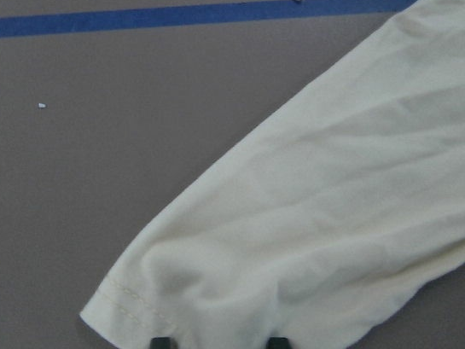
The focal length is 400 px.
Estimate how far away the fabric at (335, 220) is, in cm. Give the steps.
True size ≈ 9.4 cm
Edge pixels: (259, 125), (403, 304)
Size in pixels = sqrt((403 - 259)^2 + (304 - 125)^2) = 230 px
Depth = focal length * true size / size in pixels = 400 * 9.4 / 230 = 16.3 cm
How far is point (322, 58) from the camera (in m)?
0.189
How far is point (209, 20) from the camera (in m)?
0.188
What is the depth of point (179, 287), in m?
0.155
